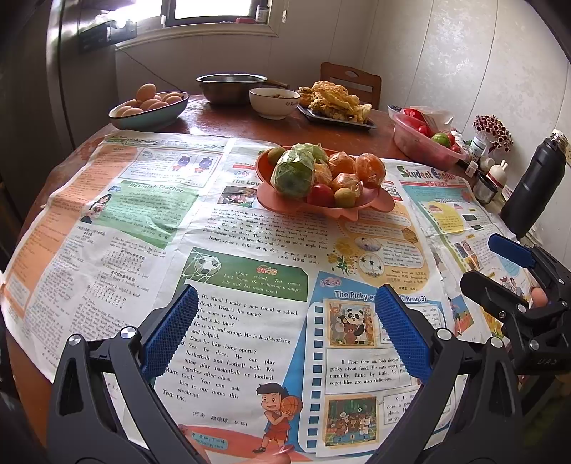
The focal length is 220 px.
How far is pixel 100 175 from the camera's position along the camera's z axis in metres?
0.238

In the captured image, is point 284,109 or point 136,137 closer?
point 136,137

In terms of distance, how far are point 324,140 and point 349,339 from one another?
0.358m

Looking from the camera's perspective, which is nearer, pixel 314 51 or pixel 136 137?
pixel 136 137

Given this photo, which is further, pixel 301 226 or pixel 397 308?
pixel 301 226

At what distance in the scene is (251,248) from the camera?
0.196m

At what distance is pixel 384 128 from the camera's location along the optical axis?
0.563 metres

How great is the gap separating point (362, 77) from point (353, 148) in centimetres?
103.9

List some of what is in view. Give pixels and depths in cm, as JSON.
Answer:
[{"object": "pink plate", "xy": [378, 207], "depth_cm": 22.8}]

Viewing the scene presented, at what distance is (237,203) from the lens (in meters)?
0.233

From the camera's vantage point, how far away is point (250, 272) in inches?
7.02

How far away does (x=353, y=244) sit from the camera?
21.8cm

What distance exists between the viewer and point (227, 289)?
0.539ft

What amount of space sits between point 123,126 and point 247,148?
0.869ft

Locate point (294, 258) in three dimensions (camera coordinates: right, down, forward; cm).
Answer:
(0.9, 2.7, 19.7)

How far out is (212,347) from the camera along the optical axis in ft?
0.430

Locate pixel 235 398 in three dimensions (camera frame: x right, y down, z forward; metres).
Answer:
(-0.032, 0.110, 0.109)

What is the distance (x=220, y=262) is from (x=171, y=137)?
260mm
